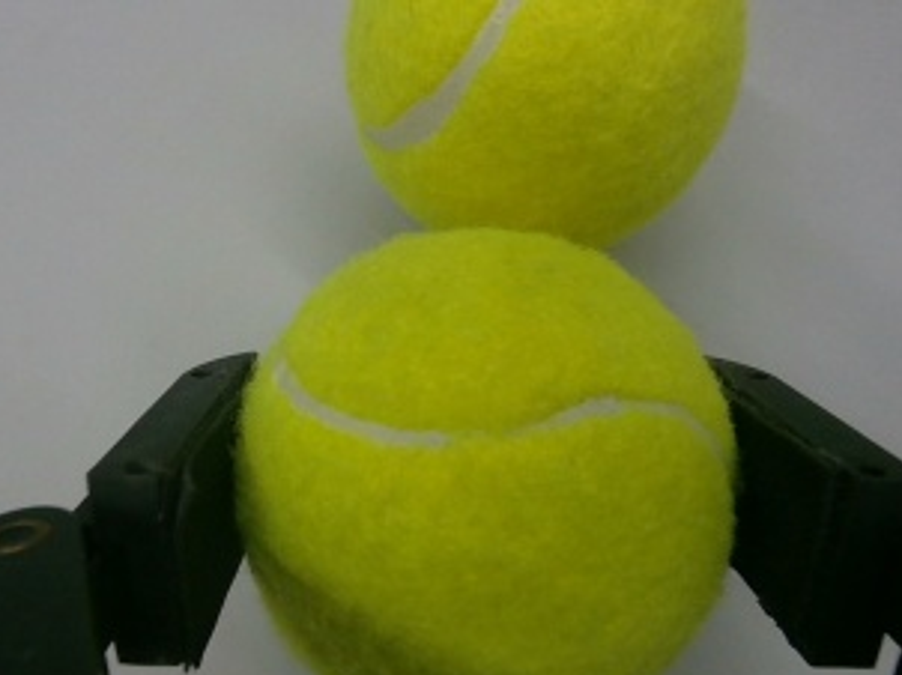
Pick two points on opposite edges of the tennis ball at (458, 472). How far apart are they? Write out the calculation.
Real size ≈ 5.6 cm
Opposite edges: (241, 466), (731, 481)
Size in pixels = √((731 - 241)² + (481 - 466)²) = 490 px
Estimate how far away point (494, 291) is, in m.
0.070
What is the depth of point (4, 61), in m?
0.165
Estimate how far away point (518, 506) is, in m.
0.062
